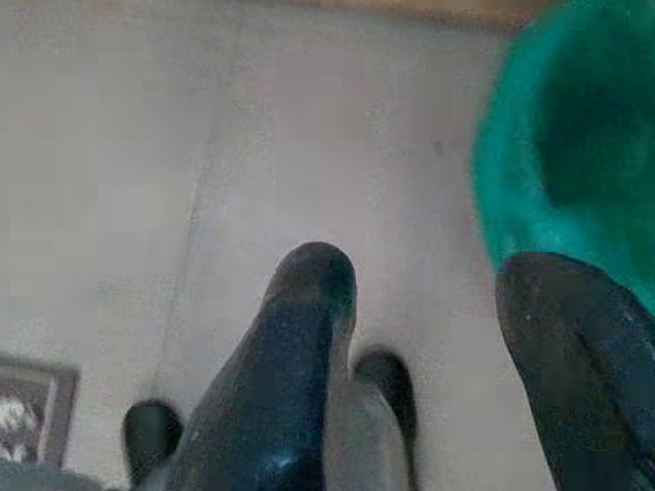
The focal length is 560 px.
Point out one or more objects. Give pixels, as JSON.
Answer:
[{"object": "green bin", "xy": [640, 143]}]

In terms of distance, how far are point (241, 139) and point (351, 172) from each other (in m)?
0.141

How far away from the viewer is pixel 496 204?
1.262ft

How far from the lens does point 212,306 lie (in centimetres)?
66.3

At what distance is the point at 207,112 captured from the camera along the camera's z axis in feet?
2.269

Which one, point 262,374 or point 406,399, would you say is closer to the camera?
point 262,374

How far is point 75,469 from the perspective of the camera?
674 mm

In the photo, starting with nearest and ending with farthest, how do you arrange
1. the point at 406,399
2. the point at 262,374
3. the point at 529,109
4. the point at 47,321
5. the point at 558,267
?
the point at 262,374, the point at 558,267, the point at 529,109, the point at 406,399, the point at 47,321

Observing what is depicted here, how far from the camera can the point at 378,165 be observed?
2.102ft

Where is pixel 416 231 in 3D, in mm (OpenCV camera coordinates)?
(100, -16, 624)

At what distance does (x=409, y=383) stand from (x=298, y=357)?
1.859 ft

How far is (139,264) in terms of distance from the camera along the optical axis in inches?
27.07

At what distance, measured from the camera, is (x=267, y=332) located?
0.069 metres

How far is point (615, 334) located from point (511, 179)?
1.064 ft

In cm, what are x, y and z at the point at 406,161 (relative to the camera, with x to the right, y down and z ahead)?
(9.1, -9.7, 63.4)

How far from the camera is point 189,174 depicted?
2.259 feet

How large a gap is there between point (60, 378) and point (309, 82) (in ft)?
1.518

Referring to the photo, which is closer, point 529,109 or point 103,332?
point 529,109
